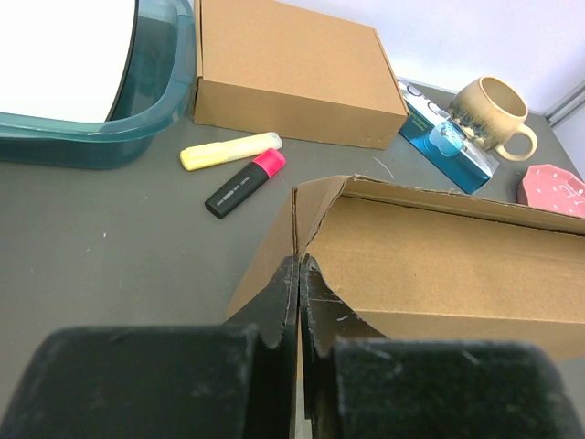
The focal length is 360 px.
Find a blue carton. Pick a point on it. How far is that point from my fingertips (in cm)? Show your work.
Where the fingertips would meet: at (299, 266), depth: about 14.9 cm
Blue carton: at (430, 128), depth: about 50.3 cm
Forward = object depth - fingertip depth = 50.3 - 14.9 = 35.4 cm
Right of the fingertips: about 18.7 cm
Down from the fingertips: about -14.9 cm
Straight-line distance = sqrt(forward^2 + right^2 + down^2) = sqrt(35.4^2 + 18.7^2 + (-14.9)^2) = 42.7 cm
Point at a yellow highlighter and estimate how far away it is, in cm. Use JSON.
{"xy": [196, 157], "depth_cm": 36.4}
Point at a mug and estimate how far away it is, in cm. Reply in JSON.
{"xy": [488, 109], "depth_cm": 48.6}
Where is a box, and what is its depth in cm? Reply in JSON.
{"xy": [289, 70], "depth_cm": 41.1}
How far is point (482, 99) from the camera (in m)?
0.49
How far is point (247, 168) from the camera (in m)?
0.38
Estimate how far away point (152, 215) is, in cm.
33.3
